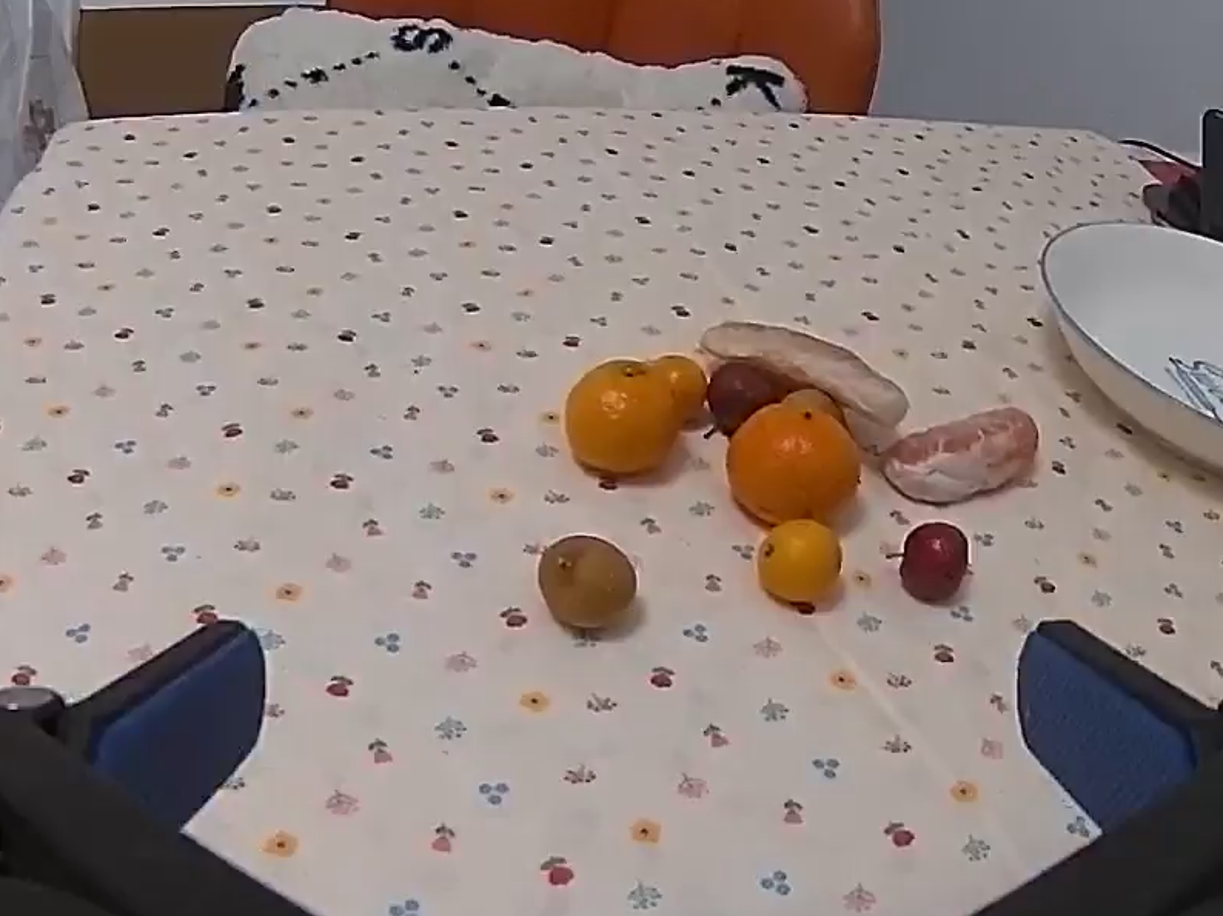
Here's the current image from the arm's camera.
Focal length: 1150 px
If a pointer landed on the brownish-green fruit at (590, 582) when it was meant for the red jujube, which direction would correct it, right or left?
right
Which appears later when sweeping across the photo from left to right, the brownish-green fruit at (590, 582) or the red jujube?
the red jujube
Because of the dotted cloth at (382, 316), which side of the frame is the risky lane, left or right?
left
